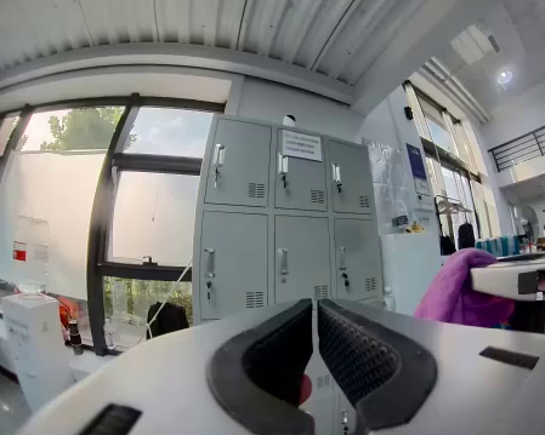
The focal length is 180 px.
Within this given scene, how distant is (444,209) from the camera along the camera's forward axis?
1.81 metres

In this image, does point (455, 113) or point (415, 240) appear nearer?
point (415, 240)

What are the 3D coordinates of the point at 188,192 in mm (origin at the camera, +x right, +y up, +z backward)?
(-643, 189, -1381)

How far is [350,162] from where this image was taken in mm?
925

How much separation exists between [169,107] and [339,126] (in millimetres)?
1598

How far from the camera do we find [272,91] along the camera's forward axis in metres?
1.44

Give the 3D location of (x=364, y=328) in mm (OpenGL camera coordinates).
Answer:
(38, -50, -66)

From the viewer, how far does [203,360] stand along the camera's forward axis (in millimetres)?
56

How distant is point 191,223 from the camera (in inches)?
53.09

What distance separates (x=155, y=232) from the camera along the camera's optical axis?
1.29 metres

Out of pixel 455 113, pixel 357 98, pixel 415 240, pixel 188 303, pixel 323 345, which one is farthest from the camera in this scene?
pixel 455 113

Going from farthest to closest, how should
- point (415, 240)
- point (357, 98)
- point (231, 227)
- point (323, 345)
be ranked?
point (357, 98), point (415, 240), point (231, 227), point (323, 345)

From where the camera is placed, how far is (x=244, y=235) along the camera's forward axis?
2.409ft

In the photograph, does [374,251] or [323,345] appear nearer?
[323,345]

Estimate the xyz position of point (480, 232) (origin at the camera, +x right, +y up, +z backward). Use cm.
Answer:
(448.5, -38.3, -245.7)

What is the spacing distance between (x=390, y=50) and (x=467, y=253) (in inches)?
75.00

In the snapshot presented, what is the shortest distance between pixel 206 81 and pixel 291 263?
5.237 ft

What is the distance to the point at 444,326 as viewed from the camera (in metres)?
0.05

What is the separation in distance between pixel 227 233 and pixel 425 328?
709 millimetres

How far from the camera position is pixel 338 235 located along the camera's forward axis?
32.48 inches

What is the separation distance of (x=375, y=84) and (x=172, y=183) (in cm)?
192.9

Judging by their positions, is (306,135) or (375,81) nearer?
(306,135)

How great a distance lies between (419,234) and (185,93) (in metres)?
2.16
